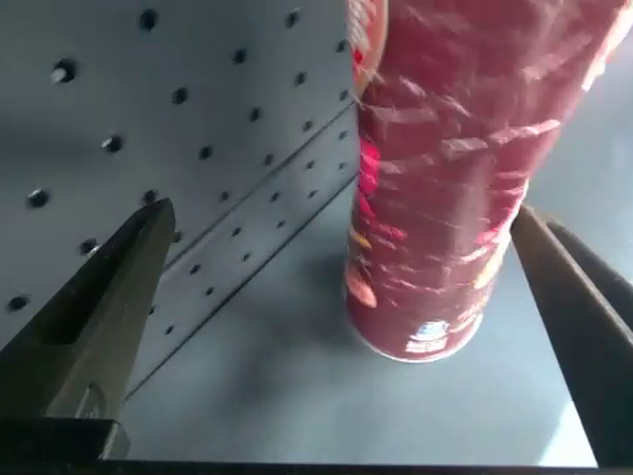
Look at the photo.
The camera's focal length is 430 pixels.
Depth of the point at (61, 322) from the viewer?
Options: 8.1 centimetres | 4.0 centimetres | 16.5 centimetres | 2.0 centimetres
8.1 centimetres
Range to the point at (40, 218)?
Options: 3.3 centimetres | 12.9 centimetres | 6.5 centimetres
12.9 centimetres
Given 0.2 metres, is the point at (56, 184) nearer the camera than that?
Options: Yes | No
Yes
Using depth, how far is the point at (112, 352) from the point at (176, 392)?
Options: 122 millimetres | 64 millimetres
122 millimetres
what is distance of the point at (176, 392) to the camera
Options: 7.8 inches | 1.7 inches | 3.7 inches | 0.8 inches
7.8 inches
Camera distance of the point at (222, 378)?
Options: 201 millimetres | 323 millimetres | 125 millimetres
201 millimetres
